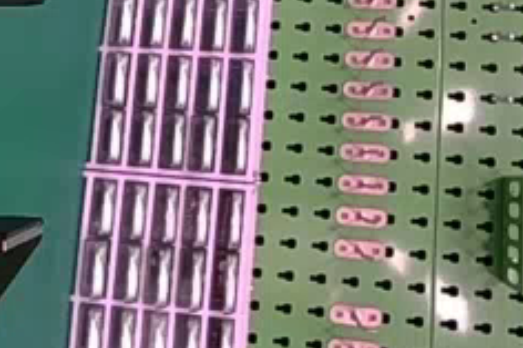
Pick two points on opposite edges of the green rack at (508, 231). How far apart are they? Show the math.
Real size ≈ 15.2 cm
Edges: (507, 178), (507, 284)
Apparent size = 284 - 178 = 106 px
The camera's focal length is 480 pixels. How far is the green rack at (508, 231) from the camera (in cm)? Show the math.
Depth = focal length * real size / apparent size = 480 * 15.2 / 106 = 68.8 cm
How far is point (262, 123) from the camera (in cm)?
75.0
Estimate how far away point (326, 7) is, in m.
0.787
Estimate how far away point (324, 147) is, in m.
0.763
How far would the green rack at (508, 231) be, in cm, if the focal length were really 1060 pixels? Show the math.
Depth = focal length * real size / apparent size = 1060 * 15.2 / 106 = 152.0 cm
